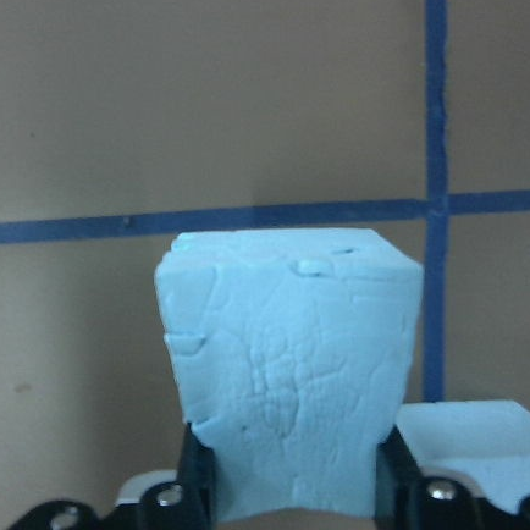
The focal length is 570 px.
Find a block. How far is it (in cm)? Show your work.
Pixel: (287, 321)
Edge pixels: (176, 377), (406, 370)
Size in the image = sqrt((406 - 176)^2 + (377 - 370)^2) = 230 px
True size: about 5.4 cm
Depth = focal length * true size / size in the image = 570 * 5.4 / 230 = 13.4 cm
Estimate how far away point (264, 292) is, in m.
0.13
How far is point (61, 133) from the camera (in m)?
0.25
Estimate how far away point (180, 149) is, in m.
0.25
